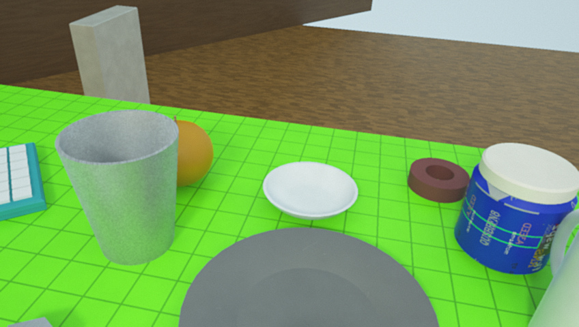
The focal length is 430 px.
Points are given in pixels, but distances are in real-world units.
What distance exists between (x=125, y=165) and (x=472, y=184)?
29.0 centimetres

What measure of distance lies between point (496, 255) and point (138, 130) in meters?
0.333

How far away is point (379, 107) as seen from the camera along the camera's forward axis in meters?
2.889

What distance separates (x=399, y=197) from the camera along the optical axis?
18.76 inches

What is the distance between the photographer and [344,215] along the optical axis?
1.460 feet

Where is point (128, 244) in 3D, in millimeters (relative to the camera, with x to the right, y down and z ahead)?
(-133, 67, 355)

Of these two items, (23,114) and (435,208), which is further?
(23,114)

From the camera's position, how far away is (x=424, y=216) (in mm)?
451

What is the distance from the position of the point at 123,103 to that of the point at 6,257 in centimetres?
32.4

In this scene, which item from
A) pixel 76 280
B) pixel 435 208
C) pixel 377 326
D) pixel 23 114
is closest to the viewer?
pixel 377 326

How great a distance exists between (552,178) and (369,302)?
178 millimetres

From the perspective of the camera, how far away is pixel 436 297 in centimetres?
35.8

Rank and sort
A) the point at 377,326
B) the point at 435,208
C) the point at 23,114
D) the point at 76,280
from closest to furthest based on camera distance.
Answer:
the point at 377,326 < the point at 76,280 < the point at 435,208 < the point at 23,114

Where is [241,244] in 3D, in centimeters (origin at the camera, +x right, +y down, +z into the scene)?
(-4.3, 7.2, 38.0)

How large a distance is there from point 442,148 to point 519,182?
0.791 feet

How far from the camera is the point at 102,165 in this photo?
30.2cm

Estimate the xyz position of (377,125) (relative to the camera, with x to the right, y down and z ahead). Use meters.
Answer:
(0.547, -0.239, 2.660)

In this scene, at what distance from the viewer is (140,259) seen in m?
0.370

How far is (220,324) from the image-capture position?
1.035 ft

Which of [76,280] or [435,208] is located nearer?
[76,280]

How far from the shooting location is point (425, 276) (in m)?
0.378

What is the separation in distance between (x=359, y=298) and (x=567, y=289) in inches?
5.70
